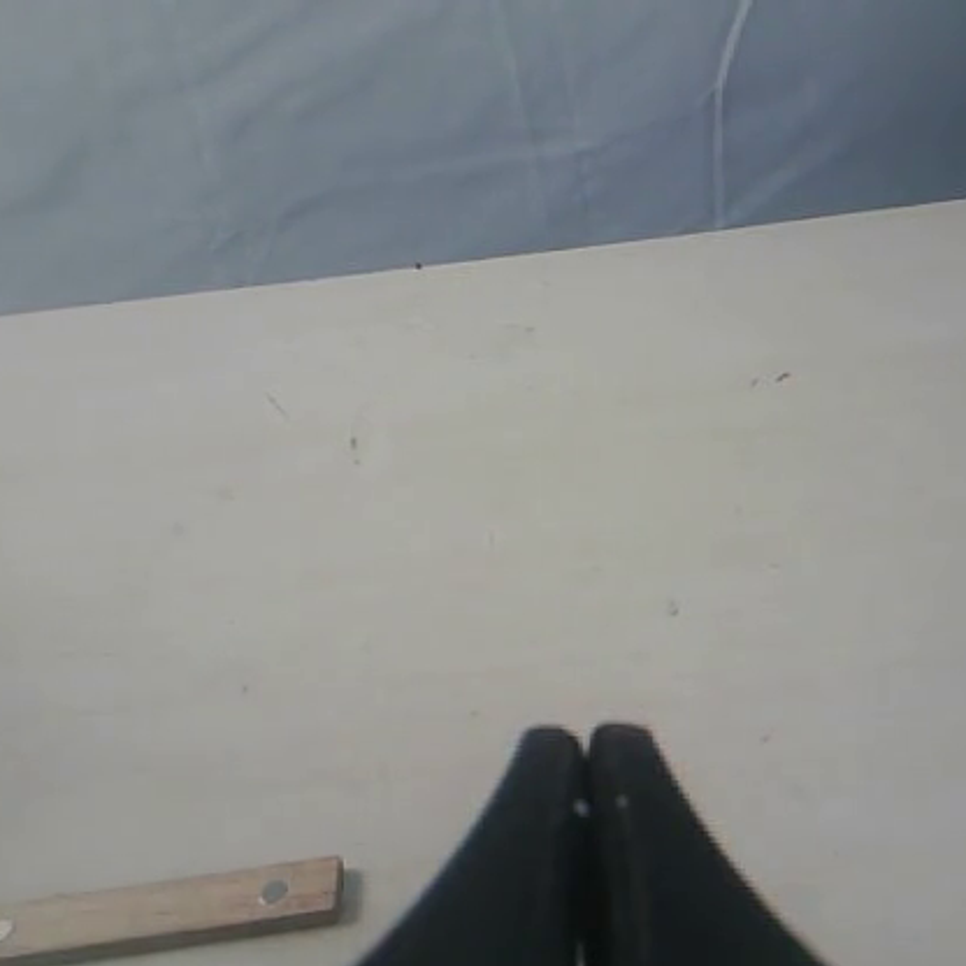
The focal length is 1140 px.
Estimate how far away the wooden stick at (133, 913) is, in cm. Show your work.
Actual size ≈ 1.9 cm
Endpoints: (130, 888), (140, 952)
Apparent size = √((140 - 130)² + (952 - 888)²) = 65 px
Depth = focal length · actual size / apparent size = 1140 · 1.9 / 65 = 33.3 cm
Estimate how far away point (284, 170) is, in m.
0.822
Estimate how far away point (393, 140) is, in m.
0.817
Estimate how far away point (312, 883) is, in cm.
32.6
